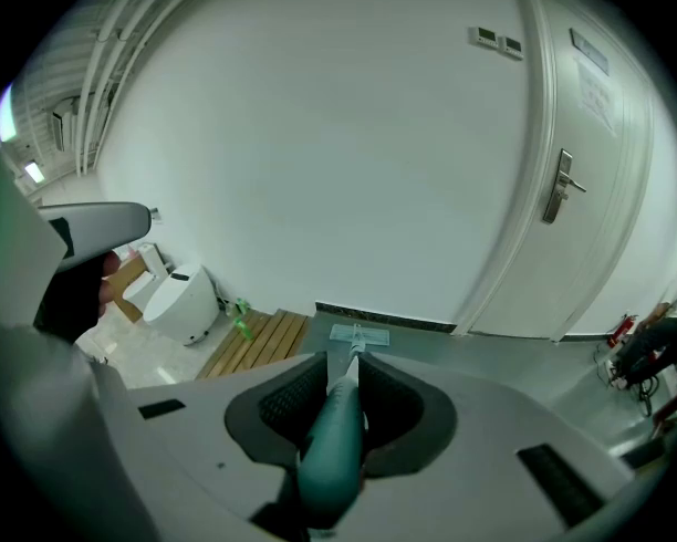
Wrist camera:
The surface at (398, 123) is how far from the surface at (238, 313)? 206.4 cm.
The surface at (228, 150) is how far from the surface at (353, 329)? 138.6 cm.
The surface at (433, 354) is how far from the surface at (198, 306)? 202.9 cm.
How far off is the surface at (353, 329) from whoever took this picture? 115.5 cm.
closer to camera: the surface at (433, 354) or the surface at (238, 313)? The surface at (433, 354).
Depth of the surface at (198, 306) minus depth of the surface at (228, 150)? 60.7 cm.
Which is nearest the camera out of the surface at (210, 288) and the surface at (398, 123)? The surface at (398, 123).
